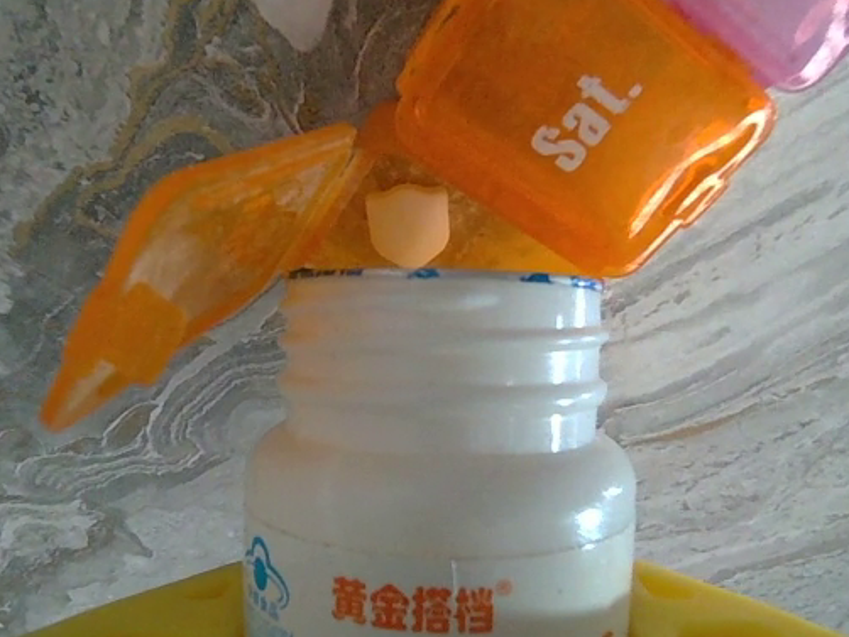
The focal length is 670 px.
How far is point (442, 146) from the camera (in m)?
0.078
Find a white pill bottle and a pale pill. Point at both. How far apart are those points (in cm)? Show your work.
White pill bottle: pixel (440, 536), depth ≈ 6.1 cm
Pale pill: pixel (406, 215), depth ≈ 8.9 cm
Offset in the image plane ≈ 3.5 cm
Depth offset = 8.9 − 6.1 = 2.8 cm
Total distance = √(offset in the image plane² + depth offset²) = √(3.5² + 2.8²) = 4.5 cm
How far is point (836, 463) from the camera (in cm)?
14.7
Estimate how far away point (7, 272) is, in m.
0.114
